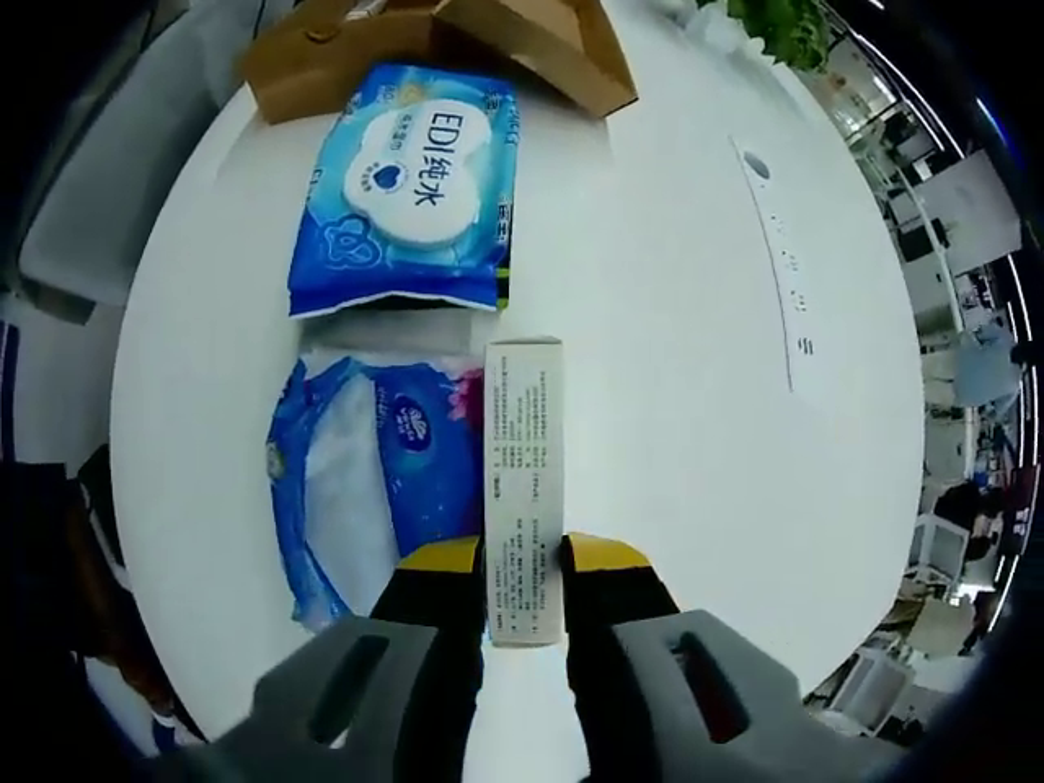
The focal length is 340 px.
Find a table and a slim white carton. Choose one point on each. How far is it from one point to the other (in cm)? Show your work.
Table: at (685, 359), depth ≈ 20.4 cm
Slim white carton: at (526, 490), depth ≈ 11.8 cm
Difference in the image plane ≈ 11.7 cm
Depth difference = 20.4 - 11.8 = 8.6 cm
Total distance = sqrt(difference in the image plane^2 + depth difference^2) = sqrt(11.7^2 + 8.6^2) = 14.5 cm
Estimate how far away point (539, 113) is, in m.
0.21
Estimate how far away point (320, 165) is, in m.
0.14
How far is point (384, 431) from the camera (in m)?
0.11
